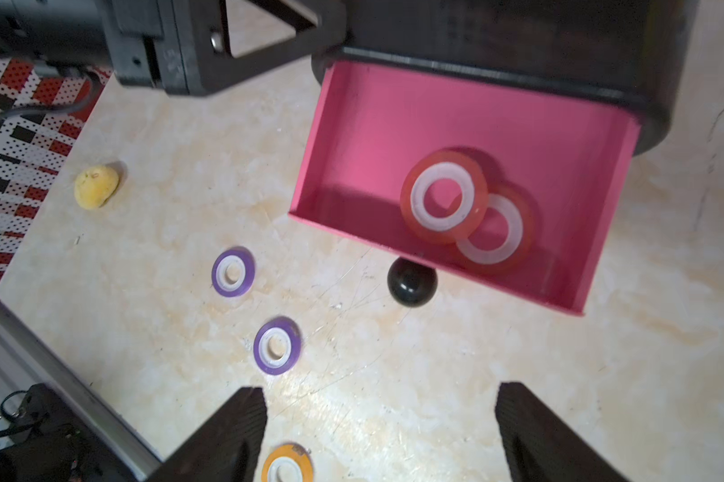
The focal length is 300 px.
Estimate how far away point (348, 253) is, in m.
0.35
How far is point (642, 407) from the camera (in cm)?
26.2
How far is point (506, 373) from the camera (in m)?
0.29
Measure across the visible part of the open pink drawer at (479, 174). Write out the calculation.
Real size ~ 17.8 cm
Opposite edges: (313, 122), (612, 216)
Size in the image = sqrt((612 - 313)**2 + (216 - 122)**2) = 313 px
